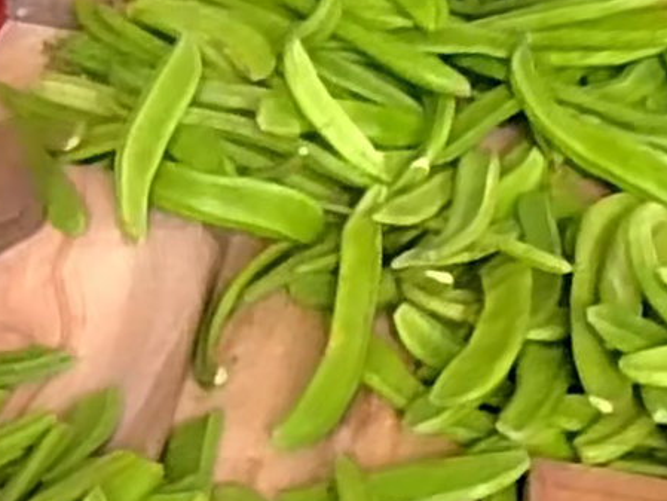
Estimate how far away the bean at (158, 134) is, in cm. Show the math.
Edges: (189, 36), (120, 225)
Actual size: about 14.1 cm
Apparent size = sqrt((189 - 120)^2 + (225 - 36)^2) = 201 px
Focal length: about 1120 px
Depth = focal length * actual size / apparent size = 1120 * 14.1 / 201 = 78.6 cm
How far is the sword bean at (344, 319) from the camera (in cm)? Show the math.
Edges: (377, 191), (294, 450)
Actual size: about 17.9 cm
Apparent size = sqrt((377 - 294)^2 + (450 - 191)^2) = 272 px
Depth = focal length * actual size / apparent size = 1120 * 17.9 / 272 = 73.7 cm
